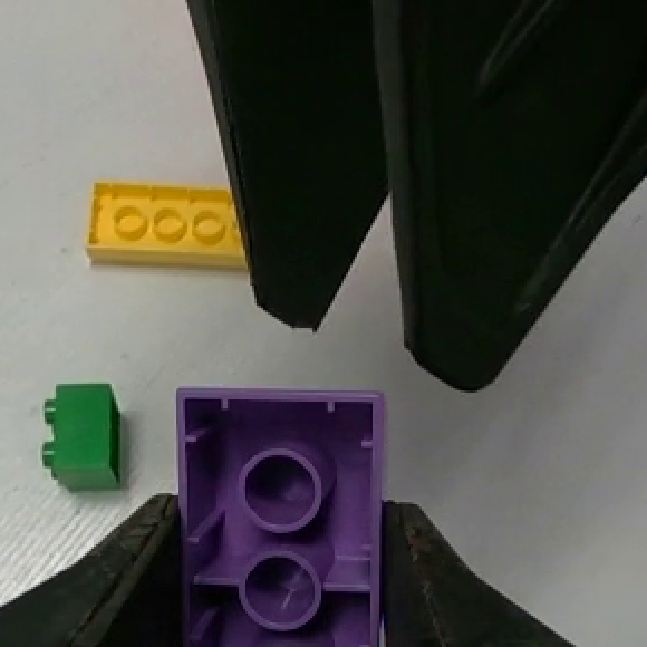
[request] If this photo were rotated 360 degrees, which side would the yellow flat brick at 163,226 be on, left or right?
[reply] left
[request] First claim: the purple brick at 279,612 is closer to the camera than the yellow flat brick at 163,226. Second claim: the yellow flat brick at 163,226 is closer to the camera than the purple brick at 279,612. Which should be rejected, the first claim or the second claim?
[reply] the second claim
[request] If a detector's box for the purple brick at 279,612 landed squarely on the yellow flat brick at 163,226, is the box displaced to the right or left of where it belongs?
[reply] left
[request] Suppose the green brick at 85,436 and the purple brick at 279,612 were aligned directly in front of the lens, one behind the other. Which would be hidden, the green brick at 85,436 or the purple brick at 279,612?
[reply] the green brick
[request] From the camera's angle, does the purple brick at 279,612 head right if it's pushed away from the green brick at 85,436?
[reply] yes
